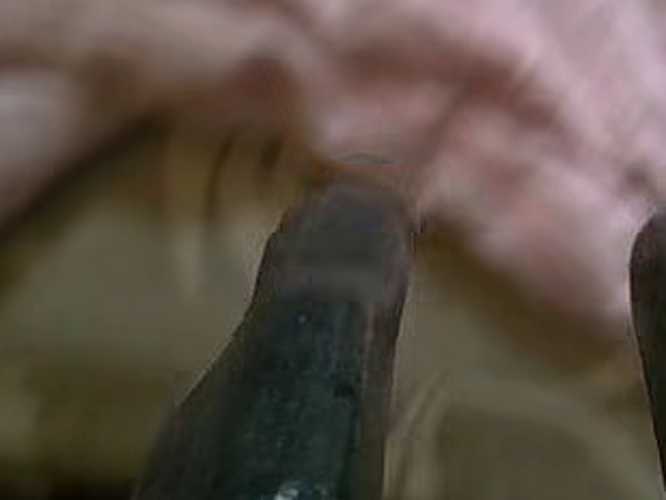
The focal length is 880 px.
Depth to pixel [574, 494], please. No need to be exact. Reply in plain English.

Approximately 233 millimetres.

how far between pixel [574, 494] and pixel [602, 33]
No need to be exact. Reply in plain English.

Straight line: 125 millimetres.

Need depth of pixel [576, 76] from the camera. No need to be exact. Reply in plain English.

Roughly 210 millimetres from the viewpoint.

What's the z-distance of pixel [552, 397] from the camera? No need to be exact. Reply in plain English.

I'd estimate 224 millimetres.

How do pixel [57, 283] and pixel [386, 287] compare, which is closer to the camera? Reply in plain English.

The closer one is pixel [386, 287].

